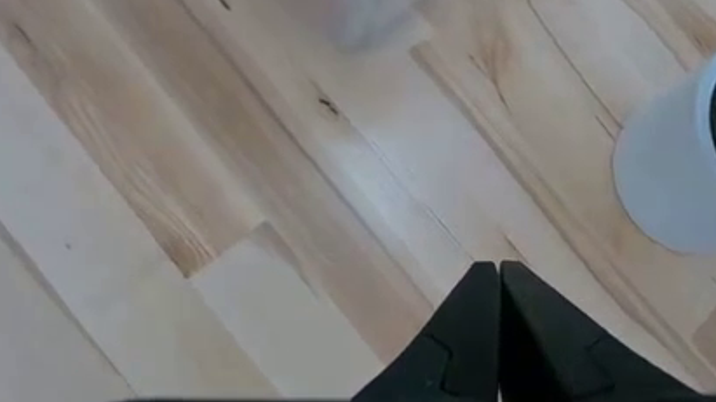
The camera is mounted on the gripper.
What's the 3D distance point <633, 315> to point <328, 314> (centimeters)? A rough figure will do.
about 16cm
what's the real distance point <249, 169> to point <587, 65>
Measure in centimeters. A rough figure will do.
about 20cm
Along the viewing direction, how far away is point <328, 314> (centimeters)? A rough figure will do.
about 27cm
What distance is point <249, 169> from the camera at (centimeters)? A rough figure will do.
about 28cm
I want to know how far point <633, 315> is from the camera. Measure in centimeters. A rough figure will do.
about 28cm
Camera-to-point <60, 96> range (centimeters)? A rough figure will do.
about 28cm
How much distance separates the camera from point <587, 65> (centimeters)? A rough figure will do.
about 31cm
